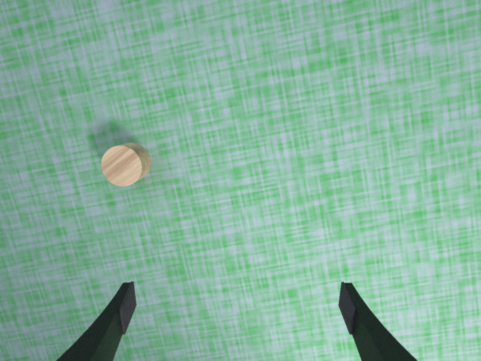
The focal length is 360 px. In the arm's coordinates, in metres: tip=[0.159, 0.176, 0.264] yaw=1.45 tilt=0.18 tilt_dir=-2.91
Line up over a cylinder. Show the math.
Cylinder: pixel (125, 164)
Spot straight below the gripper: (249, 193)
Offset right in the picture ≈ -0.107 m
Offset up in the picture ≈ 0.031 m
Picture right, in the arm's axes = (cos(yaw), sin(yaw)) = (cos(1.45), sin(1.45)) = (0.121, 0.993)
Picture up, in the arm's axes = (-sin(yaw), cos(yaw)) = (-0.993, 0.121)
Move = offset right · picture right + offset up · picture up = -0.107 · (0.121, 0.993) + 0.031 · (-0.993, 0.121) = (-0.044, -0.102) m
Target = tip + move = (0.159, 0.176) + (-0.044, -0.102) = (0.115, 0.074) m
Distance to move = √((-0.044)² + (-0.102)²) = 0.111 m
Lined up before the move (within 0.02 m)? 0.111 ≥ 0.02, so no
